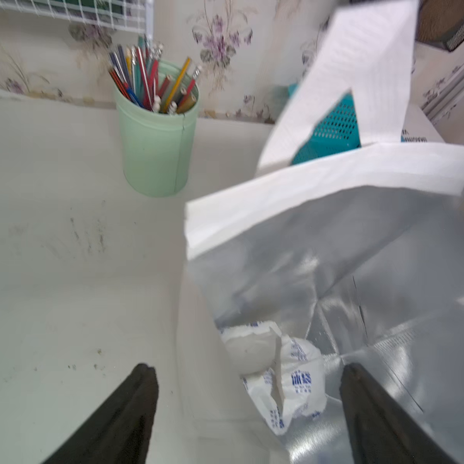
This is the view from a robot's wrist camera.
(1) how much to nudge the hand left or right for the green pencil cup @ <156, 136>
A. left: 4.7 inches
B. right: 4.7 inches
Solution: A
(2) Please report the up or down distance, in the wrist camera image, between the gripper's pointing line and the green pencil cup @ <156, 136>.
A. up: 1.5 inches
B. down: 1.5 inches
Solution: A
